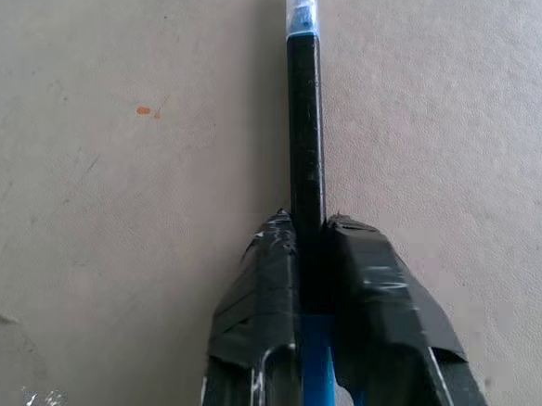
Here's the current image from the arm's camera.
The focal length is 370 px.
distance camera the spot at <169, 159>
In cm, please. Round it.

11 cm

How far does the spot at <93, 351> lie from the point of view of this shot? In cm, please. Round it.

10 cm

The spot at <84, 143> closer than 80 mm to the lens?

no

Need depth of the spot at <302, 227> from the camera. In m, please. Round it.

0.09 m

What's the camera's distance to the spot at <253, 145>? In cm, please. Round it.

11 cm

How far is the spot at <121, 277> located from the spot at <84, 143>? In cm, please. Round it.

5 cm

